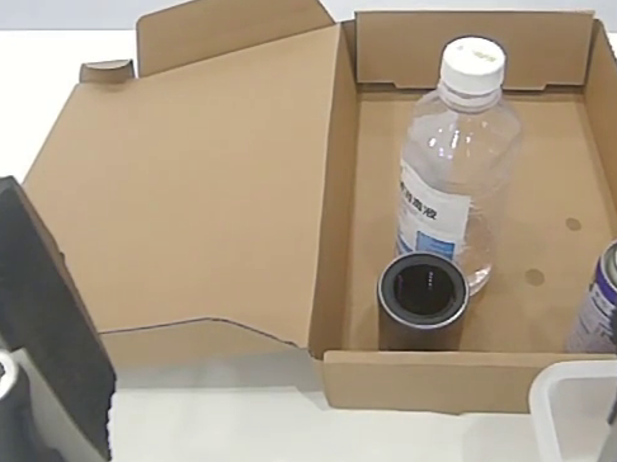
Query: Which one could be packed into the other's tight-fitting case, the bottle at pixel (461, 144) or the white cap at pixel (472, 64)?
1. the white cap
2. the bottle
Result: 1
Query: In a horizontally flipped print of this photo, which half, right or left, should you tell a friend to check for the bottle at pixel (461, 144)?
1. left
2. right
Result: 1
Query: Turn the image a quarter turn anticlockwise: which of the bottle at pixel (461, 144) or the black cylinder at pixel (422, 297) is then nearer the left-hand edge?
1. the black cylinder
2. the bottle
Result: 2
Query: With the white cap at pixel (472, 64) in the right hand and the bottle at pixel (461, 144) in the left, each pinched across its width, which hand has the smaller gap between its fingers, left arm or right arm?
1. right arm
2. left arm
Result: 1
